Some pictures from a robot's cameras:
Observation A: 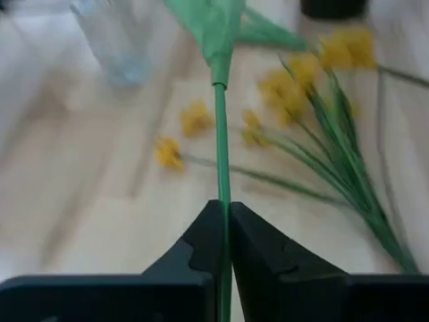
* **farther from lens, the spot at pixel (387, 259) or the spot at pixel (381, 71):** spot at pixel (381, 71)
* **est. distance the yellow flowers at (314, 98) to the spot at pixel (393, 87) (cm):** 8.0
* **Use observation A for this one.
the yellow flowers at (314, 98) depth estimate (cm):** 27.8
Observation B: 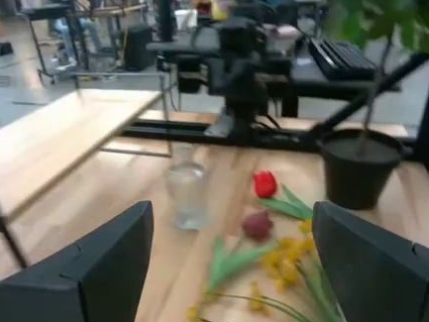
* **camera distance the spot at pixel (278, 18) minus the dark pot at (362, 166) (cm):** 62.3
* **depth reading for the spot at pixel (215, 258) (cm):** 44.3
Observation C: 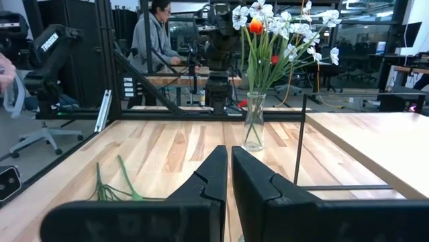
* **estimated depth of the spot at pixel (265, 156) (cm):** 52.7
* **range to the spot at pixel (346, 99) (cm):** 369.3
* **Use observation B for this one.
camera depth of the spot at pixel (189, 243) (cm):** 47.3
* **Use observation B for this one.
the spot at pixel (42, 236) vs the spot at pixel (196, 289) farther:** spot at pixel (42, 236)
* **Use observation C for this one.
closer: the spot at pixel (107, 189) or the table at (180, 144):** spot at pixel (107, 189)
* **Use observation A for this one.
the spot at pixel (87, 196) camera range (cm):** 25.5
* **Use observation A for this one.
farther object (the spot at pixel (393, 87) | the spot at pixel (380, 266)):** spot at pixel (393, 87)
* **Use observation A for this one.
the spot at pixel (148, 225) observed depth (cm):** 23.2
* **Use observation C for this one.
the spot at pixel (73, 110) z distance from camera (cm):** 80.1
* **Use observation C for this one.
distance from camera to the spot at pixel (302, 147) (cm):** 58.1
